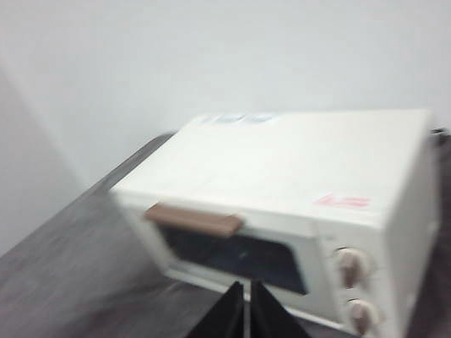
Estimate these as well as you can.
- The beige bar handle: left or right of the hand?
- Left.
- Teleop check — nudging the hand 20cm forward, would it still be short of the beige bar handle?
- Yep.
